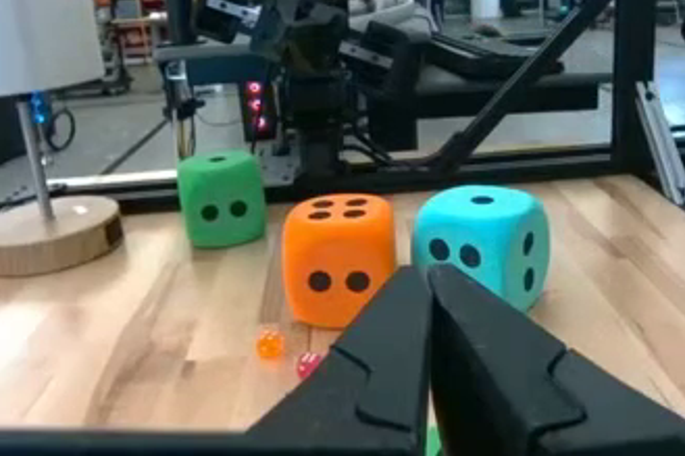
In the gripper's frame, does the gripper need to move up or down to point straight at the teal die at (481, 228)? down
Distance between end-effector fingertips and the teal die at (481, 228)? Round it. 37 centimeters
